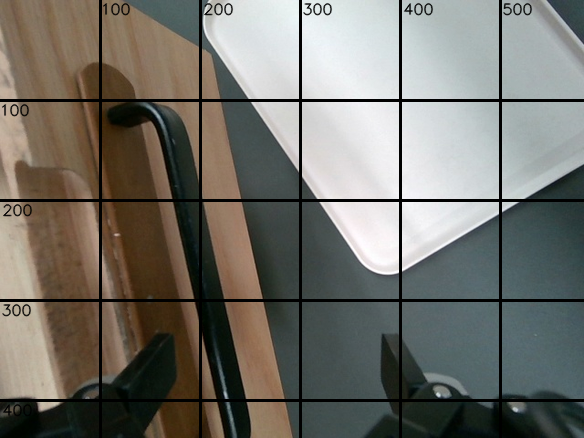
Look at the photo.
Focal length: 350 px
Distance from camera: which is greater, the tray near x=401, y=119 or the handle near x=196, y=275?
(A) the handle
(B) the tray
B
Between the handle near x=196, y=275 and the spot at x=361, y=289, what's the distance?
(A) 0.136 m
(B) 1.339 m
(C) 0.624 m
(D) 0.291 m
D
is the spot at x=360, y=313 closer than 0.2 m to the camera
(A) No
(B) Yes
A
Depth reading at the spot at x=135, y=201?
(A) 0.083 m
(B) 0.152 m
B
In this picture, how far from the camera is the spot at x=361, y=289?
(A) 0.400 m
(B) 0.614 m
A
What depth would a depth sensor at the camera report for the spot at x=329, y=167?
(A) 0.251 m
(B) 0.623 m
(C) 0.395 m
C
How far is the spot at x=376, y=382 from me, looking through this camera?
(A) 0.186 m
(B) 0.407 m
B
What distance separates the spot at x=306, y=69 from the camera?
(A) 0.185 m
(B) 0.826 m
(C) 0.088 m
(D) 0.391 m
D
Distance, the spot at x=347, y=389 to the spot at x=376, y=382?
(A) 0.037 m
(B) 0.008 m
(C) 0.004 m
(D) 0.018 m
A
